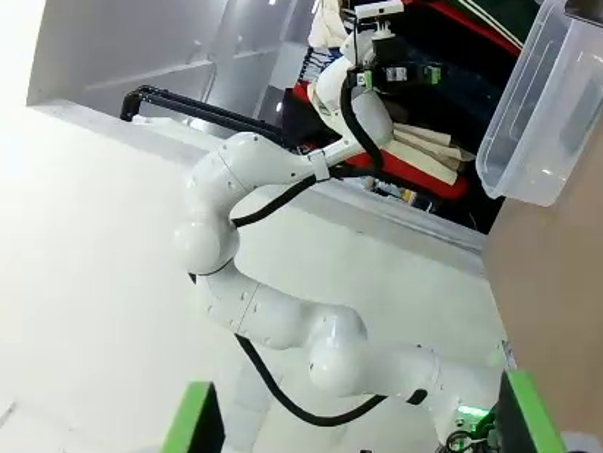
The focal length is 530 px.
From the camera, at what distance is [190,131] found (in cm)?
241.1

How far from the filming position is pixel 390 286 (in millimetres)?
2046

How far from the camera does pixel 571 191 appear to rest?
2.287ft

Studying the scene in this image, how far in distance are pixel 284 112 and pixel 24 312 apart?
1.71 m

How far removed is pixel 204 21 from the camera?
381.0 centimetres

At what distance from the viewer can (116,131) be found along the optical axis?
2.15 meters

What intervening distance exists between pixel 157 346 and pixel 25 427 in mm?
1206

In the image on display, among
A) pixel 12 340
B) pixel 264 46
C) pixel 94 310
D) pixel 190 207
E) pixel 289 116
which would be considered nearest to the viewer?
pixel 190 207

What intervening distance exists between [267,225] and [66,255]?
3.342 ft

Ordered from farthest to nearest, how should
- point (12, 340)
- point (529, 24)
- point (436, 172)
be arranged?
1. point (12, 340)
2. point (436, 172)
3. point (529, 24)

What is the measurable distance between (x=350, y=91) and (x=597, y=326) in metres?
0.53

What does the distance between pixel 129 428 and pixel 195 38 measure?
2767 millimetres

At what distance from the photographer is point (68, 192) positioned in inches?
86.60

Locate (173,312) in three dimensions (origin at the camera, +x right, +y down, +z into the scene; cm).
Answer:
(-57.7, 38.2, 230.9)

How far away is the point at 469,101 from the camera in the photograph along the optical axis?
1.83m

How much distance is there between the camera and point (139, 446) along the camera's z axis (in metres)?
2.73

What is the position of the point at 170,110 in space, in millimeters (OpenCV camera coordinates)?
(-616, -537, 2386)

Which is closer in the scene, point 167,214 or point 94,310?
point 167,214

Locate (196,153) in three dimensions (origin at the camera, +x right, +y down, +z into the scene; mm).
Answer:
(-449, -311, 2222)

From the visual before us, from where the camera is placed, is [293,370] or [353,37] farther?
[293,370]

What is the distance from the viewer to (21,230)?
7.627 feet

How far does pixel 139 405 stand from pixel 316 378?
196.4 centimetres
